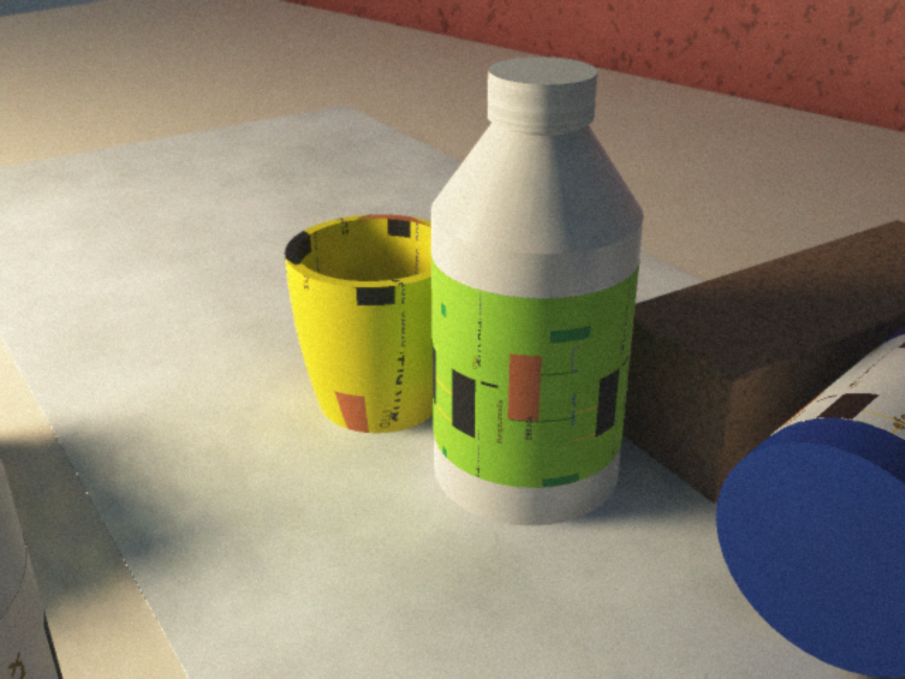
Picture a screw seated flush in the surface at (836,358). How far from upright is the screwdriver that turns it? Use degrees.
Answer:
90
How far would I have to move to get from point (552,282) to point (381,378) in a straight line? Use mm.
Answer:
91
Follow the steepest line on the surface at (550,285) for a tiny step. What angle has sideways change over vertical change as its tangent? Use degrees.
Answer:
0
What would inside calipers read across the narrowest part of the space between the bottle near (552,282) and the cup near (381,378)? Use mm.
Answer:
5
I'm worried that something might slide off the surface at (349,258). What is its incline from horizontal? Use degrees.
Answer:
87
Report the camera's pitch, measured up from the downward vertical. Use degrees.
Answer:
61
